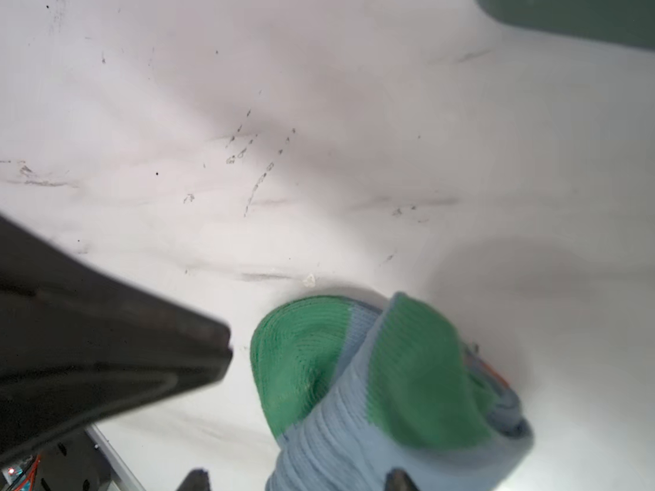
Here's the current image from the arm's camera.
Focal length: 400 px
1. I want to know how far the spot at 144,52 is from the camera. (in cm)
23.6 cm.
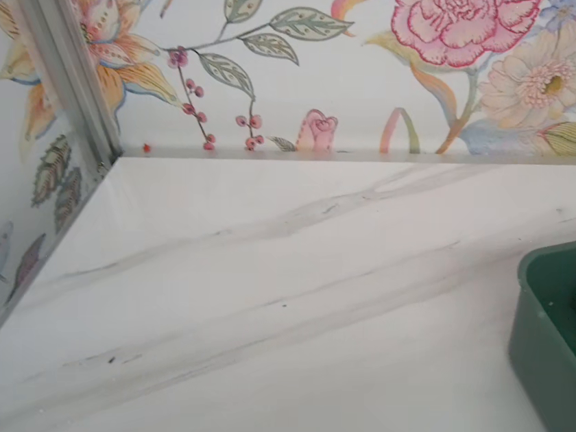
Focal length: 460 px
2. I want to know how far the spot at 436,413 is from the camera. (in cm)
31.6 cm.
